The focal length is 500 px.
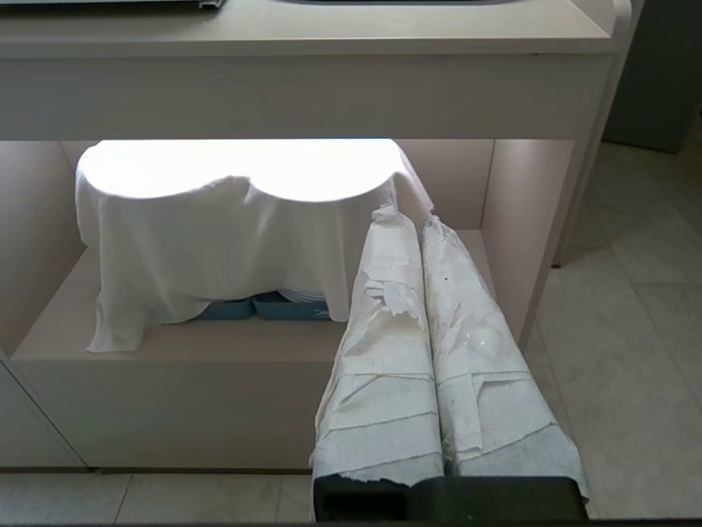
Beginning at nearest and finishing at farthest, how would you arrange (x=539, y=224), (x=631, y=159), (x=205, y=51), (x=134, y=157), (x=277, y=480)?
1. (x=205, y=51)
2. (x=539, y=224)
3. (x=134, y=157)
4. (x=277, y=480)
5. (x=631, y=159)

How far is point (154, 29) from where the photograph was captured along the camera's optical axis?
0.50 meters

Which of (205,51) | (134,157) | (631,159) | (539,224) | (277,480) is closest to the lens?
(205,51)

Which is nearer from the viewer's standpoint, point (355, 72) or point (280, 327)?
point (355, 72)

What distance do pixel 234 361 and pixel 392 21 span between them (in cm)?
56.2

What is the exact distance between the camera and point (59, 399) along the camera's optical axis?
90.4 cm

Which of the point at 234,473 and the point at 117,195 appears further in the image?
the point at 234,473

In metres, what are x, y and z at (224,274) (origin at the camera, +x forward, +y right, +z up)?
(0.801, -0.198, -0.017)

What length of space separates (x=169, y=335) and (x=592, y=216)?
4.639 ft

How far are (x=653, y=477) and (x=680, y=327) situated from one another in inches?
18.88

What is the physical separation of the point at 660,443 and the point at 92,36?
129.5 centimetres

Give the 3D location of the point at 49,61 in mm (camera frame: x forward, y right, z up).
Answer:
(498, -292, 195)

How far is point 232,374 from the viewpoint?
0.84 meters

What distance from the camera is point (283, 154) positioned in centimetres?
77.4

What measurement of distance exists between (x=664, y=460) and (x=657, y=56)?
1.48 m

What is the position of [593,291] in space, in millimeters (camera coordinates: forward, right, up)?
(1425, 712, -81)

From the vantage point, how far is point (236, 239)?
768mm

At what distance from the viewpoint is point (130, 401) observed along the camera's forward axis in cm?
90.0

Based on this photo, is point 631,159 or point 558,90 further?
point 631,159

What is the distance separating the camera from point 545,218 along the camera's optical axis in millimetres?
629

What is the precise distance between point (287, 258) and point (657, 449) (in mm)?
953

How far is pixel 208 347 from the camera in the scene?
83.8cm

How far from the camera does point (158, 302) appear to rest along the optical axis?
835mm
